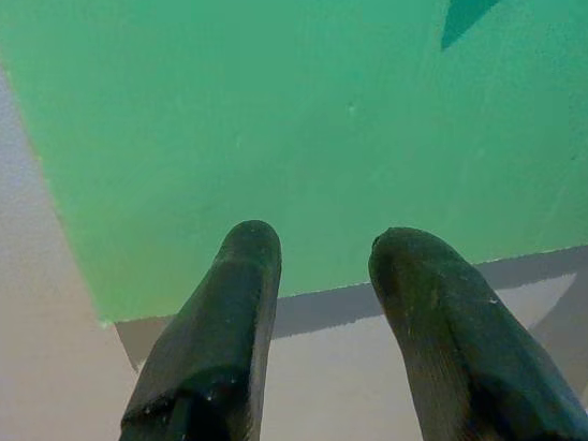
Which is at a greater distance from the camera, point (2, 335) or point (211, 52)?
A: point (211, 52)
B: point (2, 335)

B

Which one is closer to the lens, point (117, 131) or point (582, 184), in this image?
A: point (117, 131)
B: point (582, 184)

A

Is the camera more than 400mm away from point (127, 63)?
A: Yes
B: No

B

